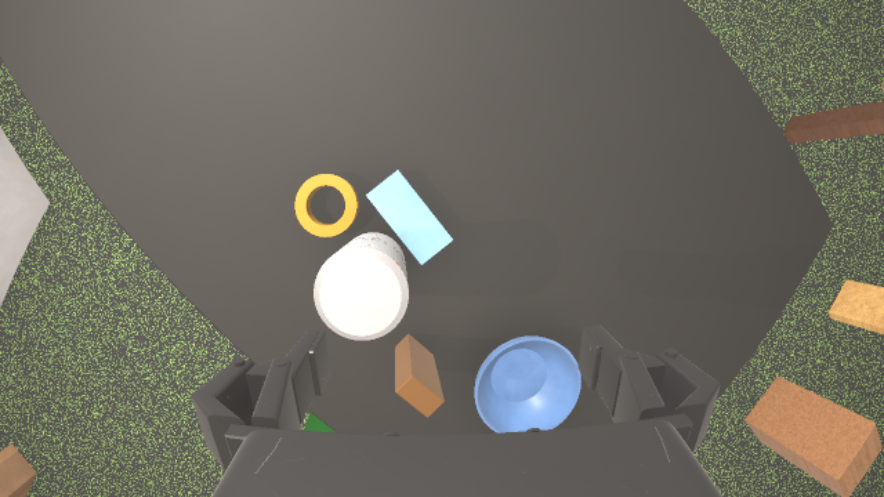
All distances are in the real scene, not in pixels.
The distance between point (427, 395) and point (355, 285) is 98 millimeters.
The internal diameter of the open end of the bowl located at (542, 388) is 89 millimeters.
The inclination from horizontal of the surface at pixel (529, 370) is 0 deg.
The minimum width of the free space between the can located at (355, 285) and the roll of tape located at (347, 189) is 10 millimeters.
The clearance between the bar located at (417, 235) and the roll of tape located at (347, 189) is 8 millimeters.
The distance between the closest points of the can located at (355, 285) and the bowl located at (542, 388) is 91 millimeters.
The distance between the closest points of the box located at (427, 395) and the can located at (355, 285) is 40 millimeters.
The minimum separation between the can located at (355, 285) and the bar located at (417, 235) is 5 millimeters.
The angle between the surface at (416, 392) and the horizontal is 1 deg.
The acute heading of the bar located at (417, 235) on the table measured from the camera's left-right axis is 52 deg.
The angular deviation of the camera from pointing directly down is 8 deg.
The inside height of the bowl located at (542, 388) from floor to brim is 34 millimeters.
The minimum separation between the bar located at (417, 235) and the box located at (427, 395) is 63 millimeters.
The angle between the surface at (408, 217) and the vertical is 90 deg.
